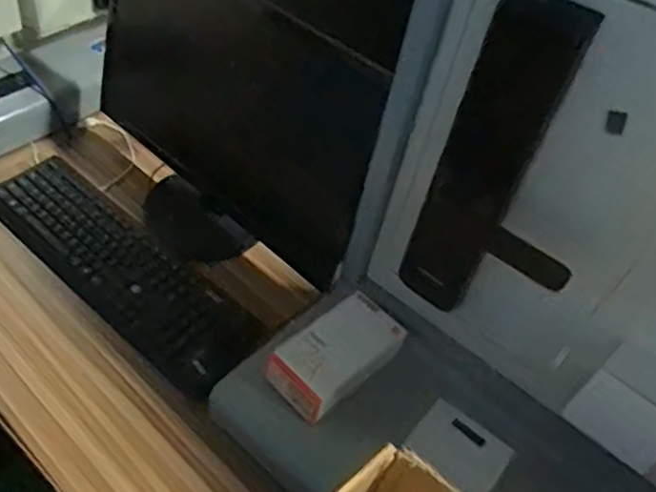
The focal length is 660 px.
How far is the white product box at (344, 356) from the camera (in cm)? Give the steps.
Opposite edges: (282, 397), (385, 311)
True span ≈ 15.6 cm
Span in pixels = √((385 − 282)² + (397 − 311)²) = 134 px
Distance from the camera = focal length × true span ÷ span in pixels = 660 × 15.6 ÷ 134 = 76.8 cm
